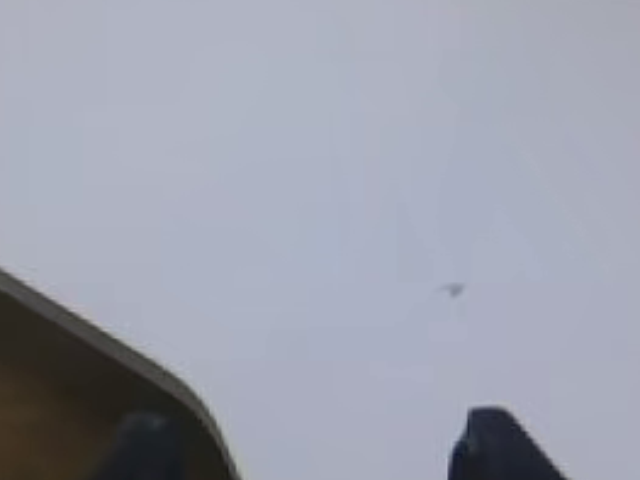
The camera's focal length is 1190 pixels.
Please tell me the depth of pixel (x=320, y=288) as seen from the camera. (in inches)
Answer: 15.1in
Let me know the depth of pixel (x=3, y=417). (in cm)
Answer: 120.3cm
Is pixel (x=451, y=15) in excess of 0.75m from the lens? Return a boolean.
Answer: false
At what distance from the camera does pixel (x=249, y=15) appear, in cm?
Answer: 44.9cm
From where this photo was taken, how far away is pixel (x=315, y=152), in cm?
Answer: 41.4cm
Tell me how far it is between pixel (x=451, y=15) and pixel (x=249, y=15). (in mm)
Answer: 77mm
